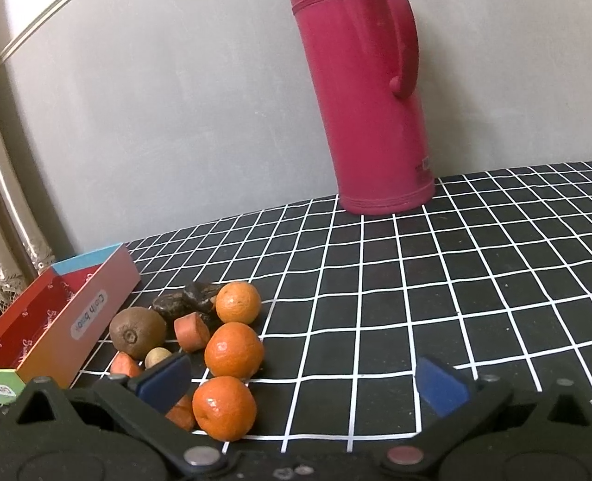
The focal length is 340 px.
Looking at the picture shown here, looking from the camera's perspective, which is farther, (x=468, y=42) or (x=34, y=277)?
(x=34, y=277)

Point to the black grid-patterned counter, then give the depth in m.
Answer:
(498, 285), 0.239 m

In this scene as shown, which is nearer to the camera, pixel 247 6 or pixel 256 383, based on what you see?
pixel 256 383

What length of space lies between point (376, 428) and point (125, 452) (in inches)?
6.08

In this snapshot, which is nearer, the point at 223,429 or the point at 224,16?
the point at 223,429

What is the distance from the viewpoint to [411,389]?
18.3cm

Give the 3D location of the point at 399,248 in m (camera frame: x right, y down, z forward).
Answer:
(0.103, 0.007, 0.331)

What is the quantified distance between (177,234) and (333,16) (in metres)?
0.405

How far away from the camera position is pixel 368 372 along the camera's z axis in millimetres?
205

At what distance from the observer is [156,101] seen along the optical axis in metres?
0.521

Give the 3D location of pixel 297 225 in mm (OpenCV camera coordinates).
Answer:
(1, -20, 447)

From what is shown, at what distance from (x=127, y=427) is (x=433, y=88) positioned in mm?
516

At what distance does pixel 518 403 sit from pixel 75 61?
2.496 ft

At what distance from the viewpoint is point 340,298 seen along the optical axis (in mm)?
285

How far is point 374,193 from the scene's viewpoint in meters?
0.404

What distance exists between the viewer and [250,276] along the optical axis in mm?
361

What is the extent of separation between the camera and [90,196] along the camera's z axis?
0.630 metres

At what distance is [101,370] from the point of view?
0.902ft
